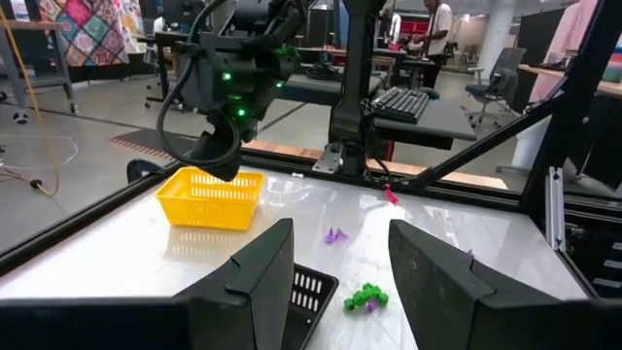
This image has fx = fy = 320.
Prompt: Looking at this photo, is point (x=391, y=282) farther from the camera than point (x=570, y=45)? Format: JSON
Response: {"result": false}

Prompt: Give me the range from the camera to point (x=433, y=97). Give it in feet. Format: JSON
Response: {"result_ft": 4}

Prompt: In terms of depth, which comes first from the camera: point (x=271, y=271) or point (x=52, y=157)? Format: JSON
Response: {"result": "point (x=271, y=271)"}

